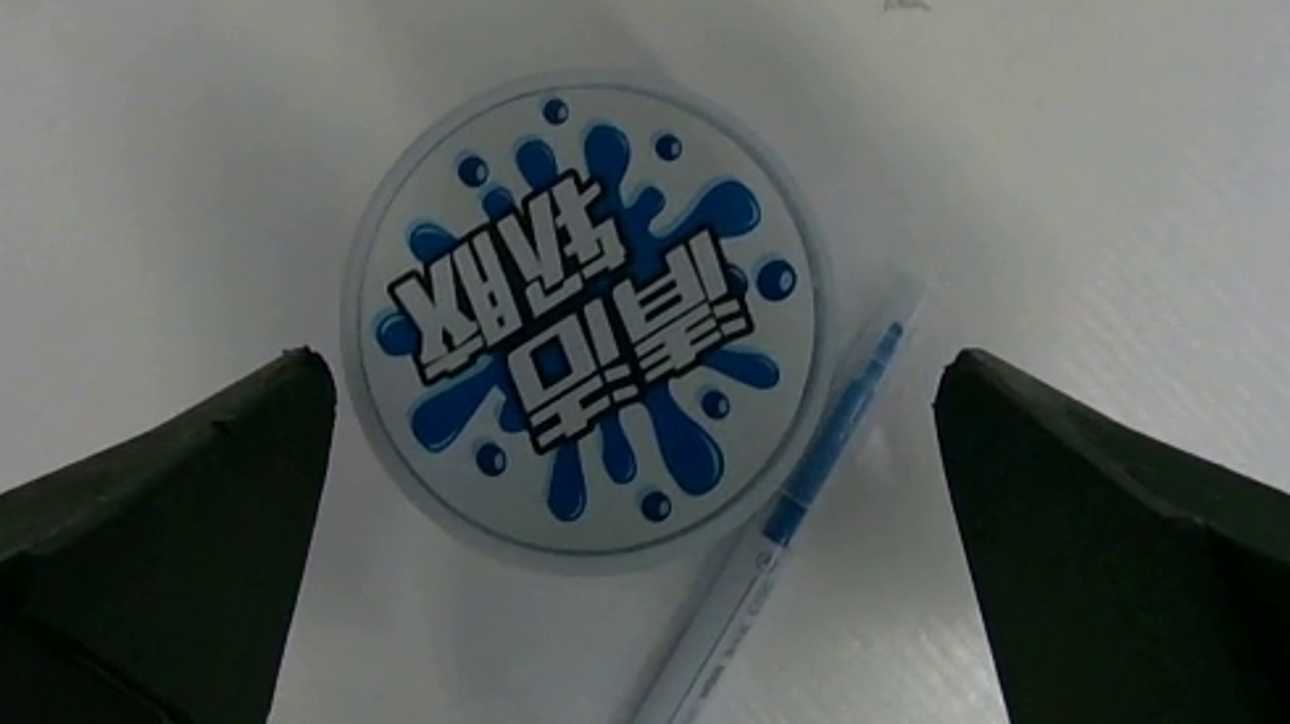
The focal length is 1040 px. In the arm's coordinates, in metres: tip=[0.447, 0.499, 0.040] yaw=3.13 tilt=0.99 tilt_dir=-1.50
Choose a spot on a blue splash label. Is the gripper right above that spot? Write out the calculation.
Blue splash label: pixel (585, 356)
Spot straight below the gripper: (634, 373)
Gap right in the image ≈ -0.004 m
Gap up in the image ≈ 0.002 m
Image right, in the arm's axes = (cos(yaw), sin(yaw)) = (cos(3.13), sin(3.13)) = (-1.000, 0.012)
Image up, in the arm's axes = (-sin(yaw), cos(yaw)) = (-0.012, -1.000)
Move = gap right * image right + gap up * image up = -0.004 * (-1.000, 0.012) + 0.002 * (-0.012, -1.000) = (0.004, -0.002) m
New position = tip + move = (0.447, 0.499) + (0.004, -0.002) = (0.451, 0.497) m
Length of the move = sqrt(0.004^2 + (-0.002)^2) = 0.004 m
Lined up (within 0.02 m)? 0.004 < 0.02, so yes
